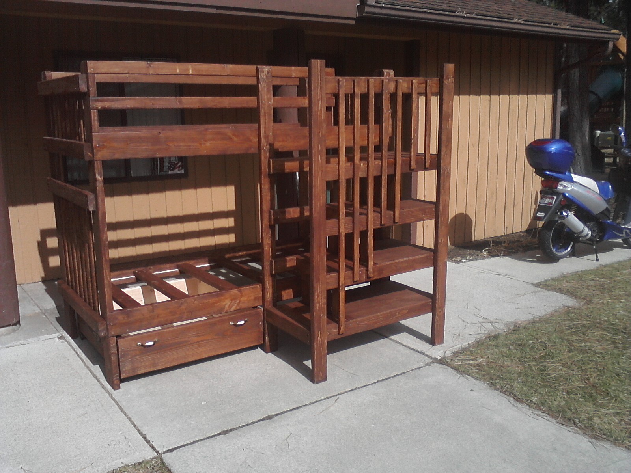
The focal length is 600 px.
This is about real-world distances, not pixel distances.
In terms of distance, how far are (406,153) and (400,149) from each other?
1.27 feet

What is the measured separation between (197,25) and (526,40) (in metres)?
4.25

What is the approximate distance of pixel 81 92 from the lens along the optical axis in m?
3.40

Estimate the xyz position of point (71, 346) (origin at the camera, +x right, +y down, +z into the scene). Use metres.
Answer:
(-1.71, 0.77, 4.22)

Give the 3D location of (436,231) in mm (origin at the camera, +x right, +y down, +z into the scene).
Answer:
(822, -31, 4090)

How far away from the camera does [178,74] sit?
11.9 ft

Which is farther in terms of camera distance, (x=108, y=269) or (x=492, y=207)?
(x=492, y=207)

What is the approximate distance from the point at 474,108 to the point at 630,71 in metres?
5.91

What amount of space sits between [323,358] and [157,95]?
3.49m

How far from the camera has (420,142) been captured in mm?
6645

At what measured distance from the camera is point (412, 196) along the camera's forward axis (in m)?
6.71

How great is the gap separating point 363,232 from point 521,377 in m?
1.38

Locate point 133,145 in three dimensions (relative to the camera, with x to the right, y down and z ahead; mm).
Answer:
(-1045, -525, 3461)

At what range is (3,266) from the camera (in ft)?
14.1

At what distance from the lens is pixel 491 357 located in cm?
401

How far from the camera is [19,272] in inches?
217

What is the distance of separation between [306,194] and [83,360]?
189 centimetres

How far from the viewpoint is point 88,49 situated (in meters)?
5.45

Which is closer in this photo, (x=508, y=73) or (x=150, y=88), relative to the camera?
(x=150, y=88)

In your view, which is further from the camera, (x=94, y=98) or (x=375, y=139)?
(x=375, y=139)

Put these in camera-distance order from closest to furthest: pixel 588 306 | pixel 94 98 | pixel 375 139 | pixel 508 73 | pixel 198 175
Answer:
pixel 94 98 → pixel 375 139 → pixel 588 306 → pixel 198 175 → pixel 508 73

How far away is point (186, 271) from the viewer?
15.5 feet

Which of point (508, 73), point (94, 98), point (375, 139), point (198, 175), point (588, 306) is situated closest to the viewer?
point (94, 98)
